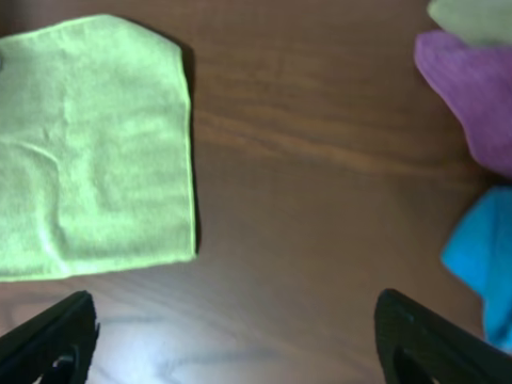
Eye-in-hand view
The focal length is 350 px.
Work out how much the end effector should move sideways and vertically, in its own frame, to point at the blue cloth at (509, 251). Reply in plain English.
The in-plane displacement from the gripper axis to the blue cloth at (509, 251) amounts to 20.8 centimeters to the right and 7.7 centimeters down.
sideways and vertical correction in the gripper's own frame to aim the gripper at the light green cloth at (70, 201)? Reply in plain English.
To line the gripper up with the light green cloth at (70, 201) in its own frame, it should move 17.8 centimeters to the left and 9.7 centimeters down.
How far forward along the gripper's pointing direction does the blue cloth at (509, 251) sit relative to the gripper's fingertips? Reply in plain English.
Projected onto the approach axis, the distance from the fingertips to the blue cloth at (509, 251) comes to 14.4 centimeters.
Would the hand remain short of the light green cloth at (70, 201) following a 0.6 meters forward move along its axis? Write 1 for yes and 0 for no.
0
